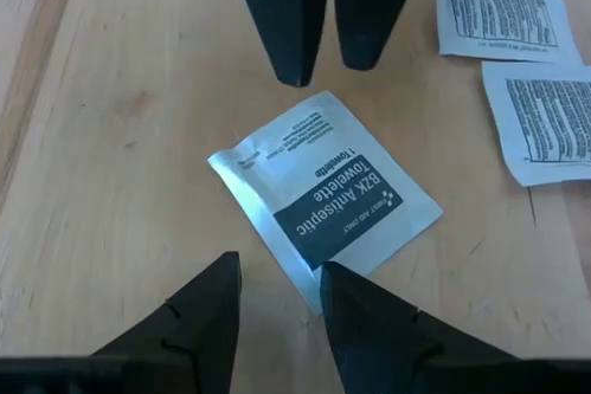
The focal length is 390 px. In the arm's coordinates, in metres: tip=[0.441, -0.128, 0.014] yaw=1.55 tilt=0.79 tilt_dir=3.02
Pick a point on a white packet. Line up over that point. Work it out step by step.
White packet: at (335, 206)
Where the gripper would land: (277, 277)
Gap right in the image ≈ 0.019 m
Gap up in the image ≈ 0.021 m
Image right, in the arm's axes = (cos(yaw), sin(yaw)) = (cos(1.55), sin(1.55)) = (0.021, 1.000)
Image up, in the arm's axes = (-sin(yaw), cos(yaw)) = (-1.000, 0.021)
Move = gap right × image right + gap up × image up = 0.019 × (0.021, 1.000) + 0.021 × (-1.000, 0.021) = (-0.021, 0.019) m
New position = tip + move = (0.441, -0.128) + (-0.021, 0.019) = (0.420, -0.109) m
Length of the move = √((-0.021)² + 0.019²) = 0.028 m
Lined up before moving (within 0.02 m)? 0.028 ≥ 0.02, so no
